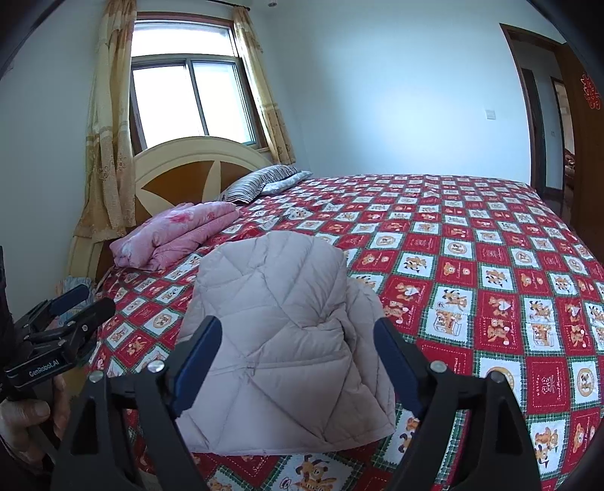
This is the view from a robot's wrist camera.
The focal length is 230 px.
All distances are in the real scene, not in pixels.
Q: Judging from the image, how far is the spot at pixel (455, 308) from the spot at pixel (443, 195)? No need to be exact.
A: 31in or so.
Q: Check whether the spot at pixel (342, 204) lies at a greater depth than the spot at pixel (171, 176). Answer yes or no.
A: No.
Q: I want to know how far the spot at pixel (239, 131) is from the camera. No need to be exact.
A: 85in, roughly.
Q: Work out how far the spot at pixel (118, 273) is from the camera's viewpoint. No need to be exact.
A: It's about 34in away.
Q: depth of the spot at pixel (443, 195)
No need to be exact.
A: Roughly 36in from the viewpoint.
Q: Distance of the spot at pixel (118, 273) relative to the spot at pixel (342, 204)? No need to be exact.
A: The distance is about 44in.
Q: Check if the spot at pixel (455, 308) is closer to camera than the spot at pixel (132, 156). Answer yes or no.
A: Yes.
